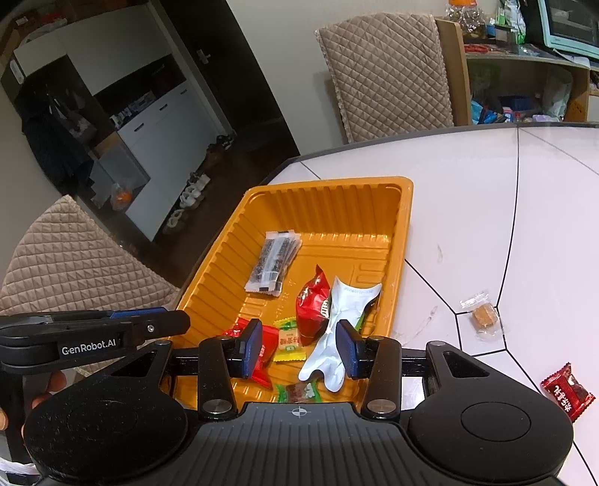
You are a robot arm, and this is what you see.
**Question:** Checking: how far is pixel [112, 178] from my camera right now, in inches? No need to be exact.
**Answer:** 71

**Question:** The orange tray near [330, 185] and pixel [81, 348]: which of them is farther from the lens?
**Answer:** orange tray near [330, 185]

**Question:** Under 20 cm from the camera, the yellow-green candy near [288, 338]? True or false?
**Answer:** False

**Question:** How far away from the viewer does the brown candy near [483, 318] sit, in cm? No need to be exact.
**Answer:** 21

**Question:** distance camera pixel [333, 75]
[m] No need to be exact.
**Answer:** 0.85

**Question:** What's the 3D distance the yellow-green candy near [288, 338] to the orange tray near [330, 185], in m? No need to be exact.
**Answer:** 0.18

